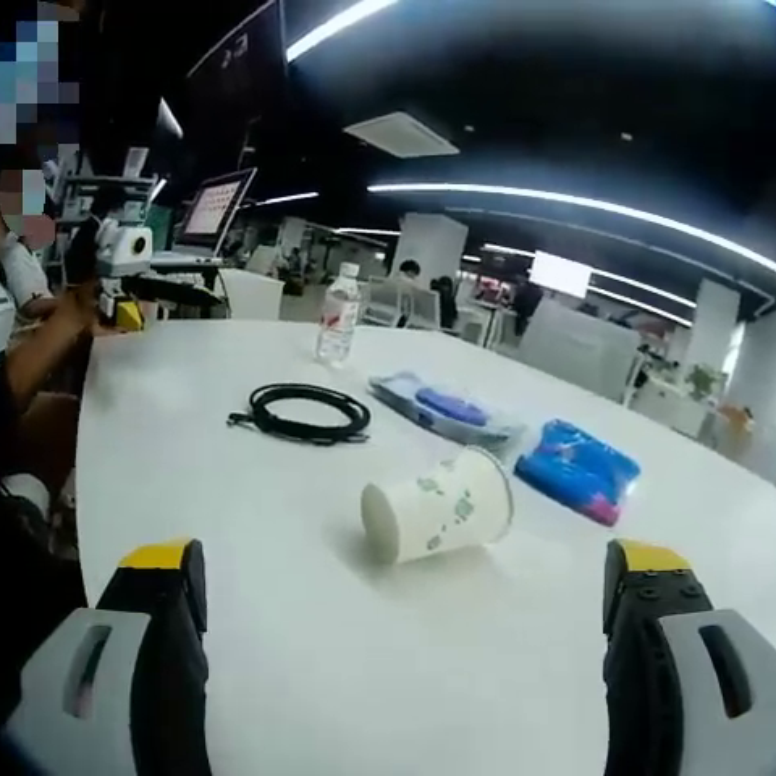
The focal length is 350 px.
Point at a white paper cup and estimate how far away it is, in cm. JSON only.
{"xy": [458, 505], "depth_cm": 19.8}
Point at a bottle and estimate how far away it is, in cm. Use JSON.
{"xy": [340, 314], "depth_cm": 55.4}
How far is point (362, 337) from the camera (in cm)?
88.6
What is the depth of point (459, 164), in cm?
354.3
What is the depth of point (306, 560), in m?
0.191
